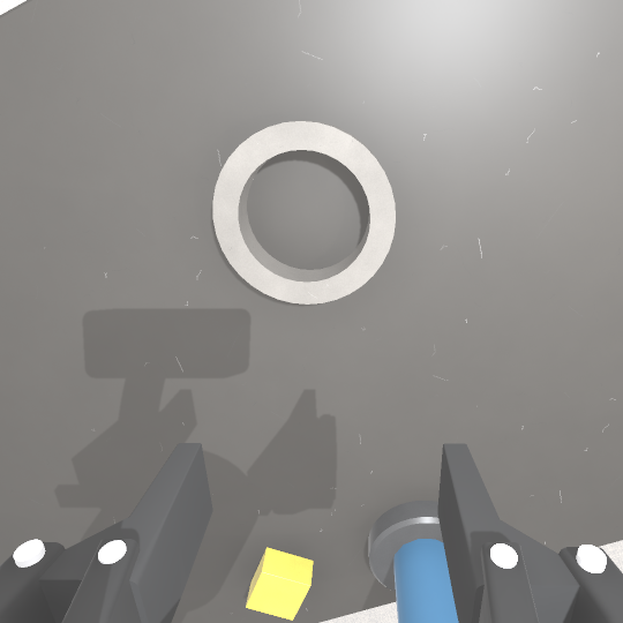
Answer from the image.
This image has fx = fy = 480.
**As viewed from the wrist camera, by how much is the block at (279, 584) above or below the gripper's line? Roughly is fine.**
27 cm down

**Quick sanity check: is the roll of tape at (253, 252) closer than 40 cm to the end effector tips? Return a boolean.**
true

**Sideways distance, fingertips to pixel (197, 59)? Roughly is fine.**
8 cm left

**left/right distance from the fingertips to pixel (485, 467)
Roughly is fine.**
11 cm right

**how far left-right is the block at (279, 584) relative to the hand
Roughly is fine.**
5 cm left

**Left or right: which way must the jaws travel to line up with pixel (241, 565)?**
left

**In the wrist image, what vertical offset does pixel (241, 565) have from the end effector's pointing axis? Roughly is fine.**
28 cm down

